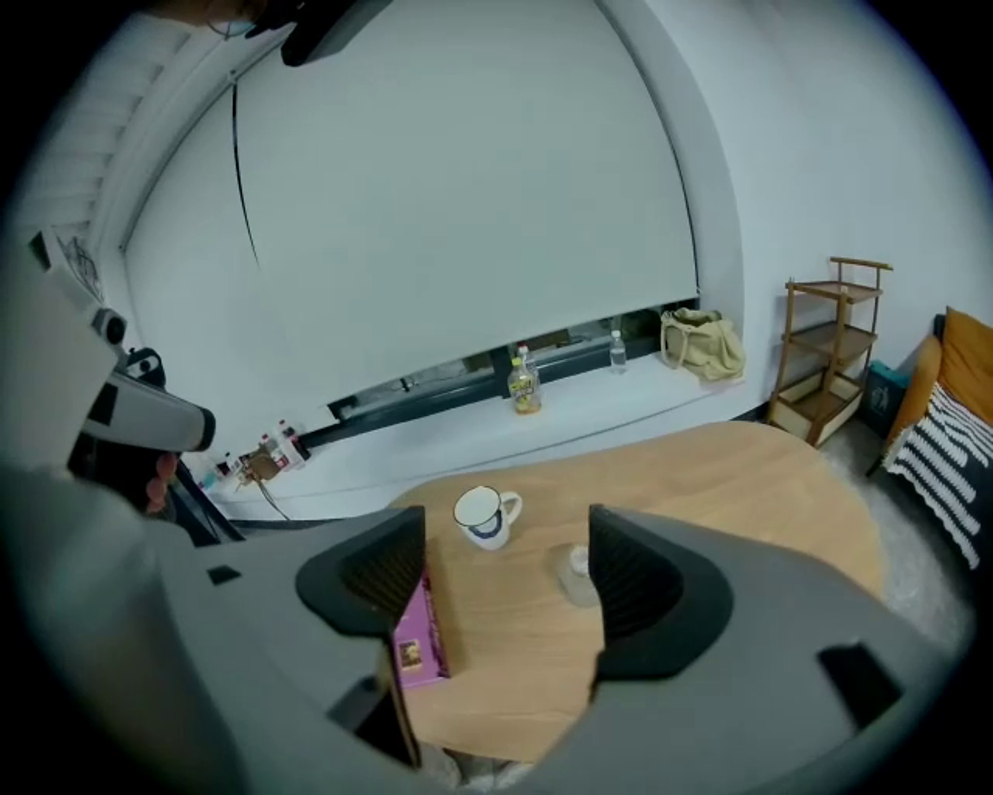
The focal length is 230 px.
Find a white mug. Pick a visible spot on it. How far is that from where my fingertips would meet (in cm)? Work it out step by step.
Where the fingertips would meet: at (484, 508), depth ≈ 10.7 cm
White mug: at (477, 506), depth ≈ 36.6 cm
Ahead = object depth - fingertip depth = 36.6 - 10.7 = 25.9 cm
Right of the fingertips ≈ -3.0 cm
Down from the fingertips ≈ 12.7 cm
Total distance = √(ahead² + right² + down²) = √(25.9² + (-3.0)² + 12.7²) = 29.0 cm
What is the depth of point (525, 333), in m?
0.83
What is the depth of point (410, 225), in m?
0.66
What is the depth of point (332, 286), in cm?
71.6
